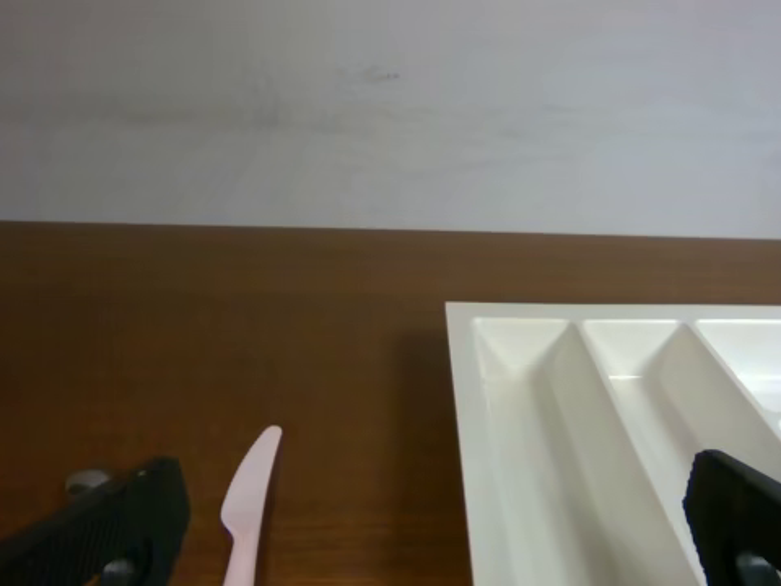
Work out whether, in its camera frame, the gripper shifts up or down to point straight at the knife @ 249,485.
down

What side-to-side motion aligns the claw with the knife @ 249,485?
105 millimeters to the left

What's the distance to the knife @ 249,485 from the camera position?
290 millimeters

